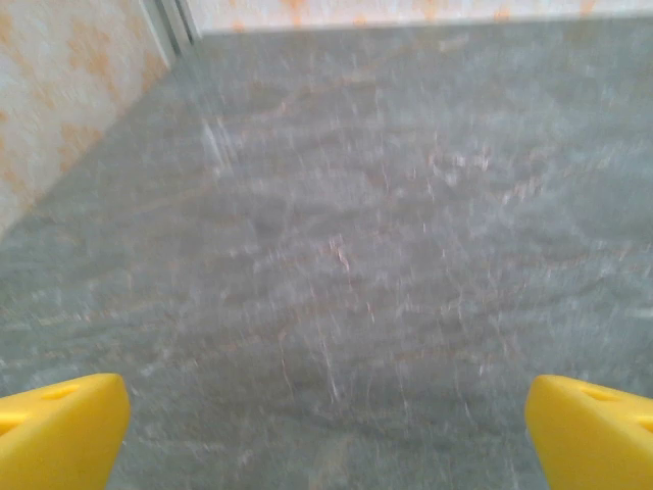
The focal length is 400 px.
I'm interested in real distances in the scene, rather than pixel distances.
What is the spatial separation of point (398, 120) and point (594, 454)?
249 mm

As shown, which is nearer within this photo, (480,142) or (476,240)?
(476,240)

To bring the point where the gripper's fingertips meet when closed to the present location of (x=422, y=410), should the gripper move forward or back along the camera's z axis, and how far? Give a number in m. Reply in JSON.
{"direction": "forward", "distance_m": 0.062}

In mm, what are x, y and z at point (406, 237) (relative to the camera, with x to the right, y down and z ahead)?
(45, -5, 214)

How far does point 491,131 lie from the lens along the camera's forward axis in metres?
0.265

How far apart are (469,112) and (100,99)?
1.136 ft

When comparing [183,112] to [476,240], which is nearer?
[476,240]

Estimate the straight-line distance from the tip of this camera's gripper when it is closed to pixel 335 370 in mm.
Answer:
80

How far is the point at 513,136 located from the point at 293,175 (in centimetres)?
14.5

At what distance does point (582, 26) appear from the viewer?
0.344 m

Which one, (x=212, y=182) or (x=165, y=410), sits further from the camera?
(x=212, y=182)

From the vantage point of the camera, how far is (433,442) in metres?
0.147

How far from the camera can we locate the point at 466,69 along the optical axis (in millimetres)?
322

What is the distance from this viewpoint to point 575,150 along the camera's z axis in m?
0.241

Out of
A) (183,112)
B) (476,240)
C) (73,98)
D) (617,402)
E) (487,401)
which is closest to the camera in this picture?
(617,402)

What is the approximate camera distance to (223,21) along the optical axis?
0.458m

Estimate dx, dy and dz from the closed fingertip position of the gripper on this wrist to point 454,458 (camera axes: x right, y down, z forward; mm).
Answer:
(47, 42, 49)

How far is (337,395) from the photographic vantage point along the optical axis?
0.537 ft

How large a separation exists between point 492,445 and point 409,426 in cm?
3.0

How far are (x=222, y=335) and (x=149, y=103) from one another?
26.3 cm

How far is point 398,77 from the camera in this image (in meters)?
0.329

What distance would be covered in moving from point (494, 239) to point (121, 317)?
0.195m

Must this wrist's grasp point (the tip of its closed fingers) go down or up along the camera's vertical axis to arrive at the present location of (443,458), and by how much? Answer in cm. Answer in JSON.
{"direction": "down", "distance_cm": 4.2}

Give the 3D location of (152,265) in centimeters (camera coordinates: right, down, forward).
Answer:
(-9.5, 1.1, 22.6)

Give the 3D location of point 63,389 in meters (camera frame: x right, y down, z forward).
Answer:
(-0.053, 0.030, 0.082)

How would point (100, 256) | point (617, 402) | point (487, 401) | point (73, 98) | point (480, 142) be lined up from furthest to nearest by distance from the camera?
1. point (73, 98)
2. point (480, 142)
3. point (100, 256)
4. point (487, 401)
5. point (617, 402)

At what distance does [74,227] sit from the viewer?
25.7 cm
